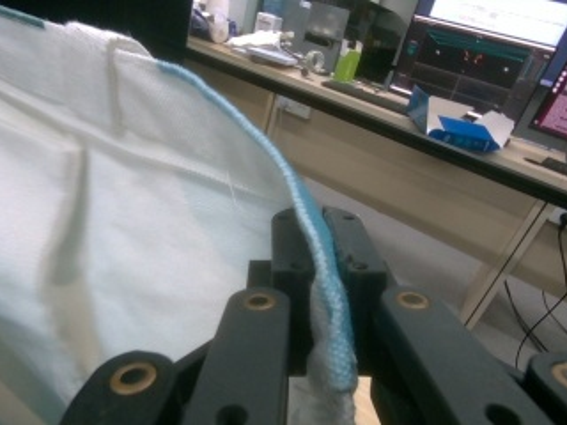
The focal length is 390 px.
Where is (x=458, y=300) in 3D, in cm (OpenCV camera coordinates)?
(94.0, 47.4, 209.1)

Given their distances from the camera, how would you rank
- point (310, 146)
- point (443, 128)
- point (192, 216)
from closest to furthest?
point (192, 216), point (443, 128), point (310, 146)

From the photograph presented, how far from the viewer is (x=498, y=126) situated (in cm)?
150.7

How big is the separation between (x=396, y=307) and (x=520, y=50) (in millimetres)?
2074

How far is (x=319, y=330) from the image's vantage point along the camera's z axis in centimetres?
7.7

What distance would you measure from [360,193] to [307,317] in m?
1.86

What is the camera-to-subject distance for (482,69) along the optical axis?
5.927 feet

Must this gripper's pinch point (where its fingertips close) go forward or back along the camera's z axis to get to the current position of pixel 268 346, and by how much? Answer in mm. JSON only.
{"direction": "back", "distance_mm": 54}

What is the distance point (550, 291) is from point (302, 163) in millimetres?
1218

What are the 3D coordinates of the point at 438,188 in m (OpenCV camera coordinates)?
(0.681, -0.105, 1.706)

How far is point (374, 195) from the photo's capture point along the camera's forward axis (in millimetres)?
1869

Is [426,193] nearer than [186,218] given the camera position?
No

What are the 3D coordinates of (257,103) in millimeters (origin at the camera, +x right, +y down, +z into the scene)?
(-130, -545, 1922)

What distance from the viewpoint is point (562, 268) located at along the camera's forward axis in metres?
1.52

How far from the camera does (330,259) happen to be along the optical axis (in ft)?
0.27

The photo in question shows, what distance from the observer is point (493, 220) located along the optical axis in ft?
5.35

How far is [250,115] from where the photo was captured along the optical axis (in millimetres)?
1970

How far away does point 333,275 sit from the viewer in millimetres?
78

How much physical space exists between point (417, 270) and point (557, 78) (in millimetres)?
1150

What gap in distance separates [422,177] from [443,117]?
0.34 meters

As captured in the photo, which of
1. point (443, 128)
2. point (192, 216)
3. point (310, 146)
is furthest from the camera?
point (310, 146)

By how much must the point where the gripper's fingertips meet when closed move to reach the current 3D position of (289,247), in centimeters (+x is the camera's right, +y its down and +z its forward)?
(-0.5, 0.1, -2.7)

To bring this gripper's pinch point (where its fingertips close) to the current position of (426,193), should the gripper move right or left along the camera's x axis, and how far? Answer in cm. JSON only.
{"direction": "right", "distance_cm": 63.3}

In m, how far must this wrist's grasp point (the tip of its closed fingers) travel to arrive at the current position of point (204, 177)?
0.05

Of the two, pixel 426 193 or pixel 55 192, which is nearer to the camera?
pixel 55 192

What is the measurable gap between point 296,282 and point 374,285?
0.01 metres
